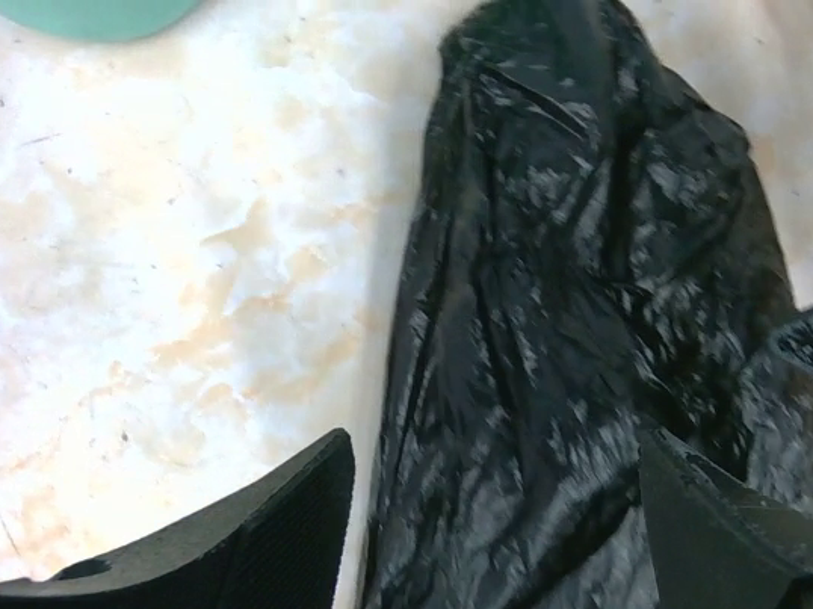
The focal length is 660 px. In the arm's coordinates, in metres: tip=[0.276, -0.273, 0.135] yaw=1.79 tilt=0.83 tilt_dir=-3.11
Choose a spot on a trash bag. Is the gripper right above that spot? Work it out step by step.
Trash bag: at (596, 301)
Going straight down, the gripper lands at: (458, 411)
Offset right in the image: about 0.047 m
Offset up in the image: about 0.035 m
Image right, in the arm's axes = (cos(yaw), sin(yaw)) = (cos(1.79), sin(1.79)) = (-0.217, 0.976)
Image up, in the arm's axes = (-sin(yaw), cos(yaw)) = (-0.976, -0.217)
Move = offset right * image right + offset up * image up = 0.047 * (-0.217, 0.976) + 0.035 * (-0.976, -0.217) = (-0.044, 0.038) m
Target = tip + move = (0.276, -0.273) + (-0.044, 0.038) = (0.232, -0.235) m
Distance to move = sqrt((-0.044)^2 + 0.038^2) = 0.058 m
Lined up (within 0.02 m)? 0.058 >= 0.02, so no
